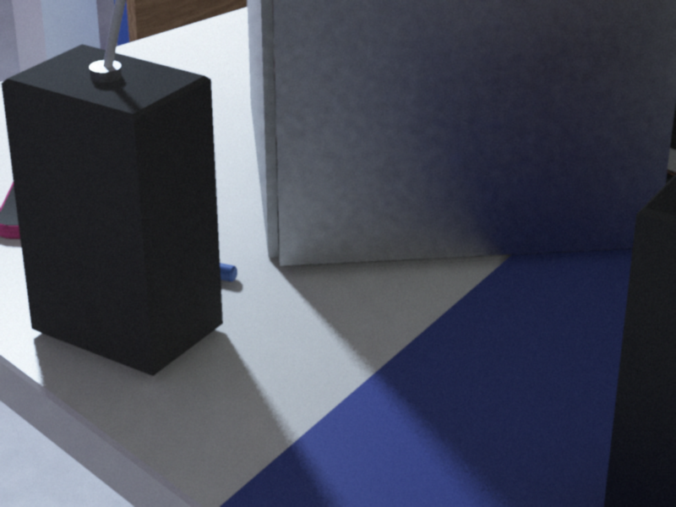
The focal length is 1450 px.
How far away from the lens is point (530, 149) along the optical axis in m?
0.727

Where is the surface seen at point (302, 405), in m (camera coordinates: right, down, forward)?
(-0.016, 0.067, 0.645)

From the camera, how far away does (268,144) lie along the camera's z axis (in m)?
0.727

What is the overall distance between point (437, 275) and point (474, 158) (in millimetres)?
64

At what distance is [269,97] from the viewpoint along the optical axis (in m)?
0.715

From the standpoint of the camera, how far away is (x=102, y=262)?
0.646 m

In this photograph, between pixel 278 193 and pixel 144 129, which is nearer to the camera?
pixel 144 129

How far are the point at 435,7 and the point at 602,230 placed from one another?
15.5 centimetres

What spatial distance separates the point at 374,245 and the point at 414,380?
4.20 inches

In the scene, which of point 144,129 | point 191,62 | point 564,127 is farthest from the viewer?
point 191,62

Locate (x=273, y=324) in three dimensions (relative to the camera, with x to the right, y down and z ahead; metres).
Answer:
(-0.031, 0.035, 0.703)

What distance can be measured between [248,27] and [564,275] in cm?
27.1

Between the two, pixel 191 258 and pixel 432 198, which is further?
pixel 432 198

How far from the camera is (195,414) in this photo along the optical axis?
639 mm

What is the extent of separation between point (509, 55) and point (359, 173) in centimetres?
9.4

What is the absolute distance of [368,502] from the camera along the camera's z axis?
584mm

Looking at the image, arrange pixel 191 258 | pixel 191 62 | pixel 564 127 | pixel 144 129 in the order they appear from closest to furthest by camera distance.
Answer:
1. pixel 144 129
2. pixel 191 258
3. pixel 564 127
4. pixel 191 62

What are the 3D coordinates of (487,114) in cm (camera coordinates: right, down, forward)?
(7.4, -6.8, 71.5)

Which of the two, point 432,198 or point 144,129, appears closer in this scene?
point 144,129

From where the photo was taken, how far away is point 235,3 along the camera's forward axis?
1676 millimetres

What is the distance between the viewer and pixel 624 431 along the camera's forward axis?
519mm

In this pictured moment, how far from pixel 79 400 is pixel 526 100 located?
0.259 metres

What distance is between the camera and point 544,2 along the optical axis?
689 millimetres
